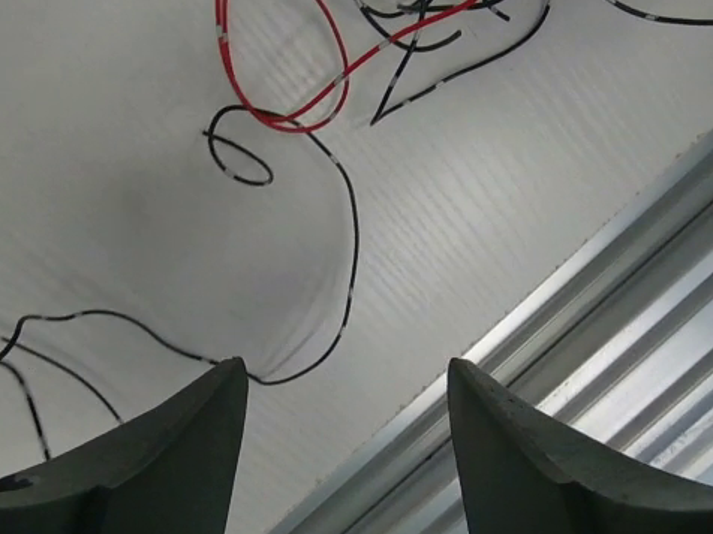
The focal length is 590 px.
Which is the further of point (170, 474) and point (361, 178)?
point (361, 178)

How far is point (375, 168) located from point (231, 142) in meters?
0.048

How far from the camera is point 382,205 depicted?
20.3 cm

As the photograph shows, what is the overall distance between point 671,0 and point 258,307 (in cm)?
17.5

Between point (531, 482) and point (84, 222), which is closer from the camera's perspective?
point (531, 482)

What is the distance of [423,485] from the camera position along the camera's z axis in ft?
0.787

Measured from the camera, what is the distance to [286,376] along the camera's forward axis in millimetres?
214

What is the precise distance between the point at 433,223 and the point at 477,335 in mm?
48

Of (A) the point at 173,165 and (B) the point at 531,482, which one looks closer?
(B) the point at 531,482

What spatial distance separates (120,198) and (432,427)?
0.143 metres

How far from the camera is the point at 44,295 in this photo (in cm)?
19.1

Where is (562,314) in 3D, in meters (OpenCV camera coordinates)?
(0.079, 0.019, 0.228)

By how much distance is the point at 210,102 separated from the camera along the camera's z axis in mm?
185

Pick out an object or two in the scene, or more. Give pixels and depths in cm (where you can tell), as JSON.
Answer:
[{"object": "aluminium rail", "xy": [617, 281], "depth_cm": 22.8}, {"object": "lone black strand", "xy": [355, 244]}]

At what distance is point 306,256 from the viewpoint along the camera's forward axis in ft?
0.666

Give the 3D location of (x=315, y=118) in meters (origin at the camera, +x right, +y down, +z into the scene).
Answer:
(-0.014, -0.047, 0.191)

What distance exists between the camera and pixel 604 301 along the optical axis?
0.753 ft

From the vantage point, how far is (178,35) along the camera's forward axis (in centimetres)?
17.8
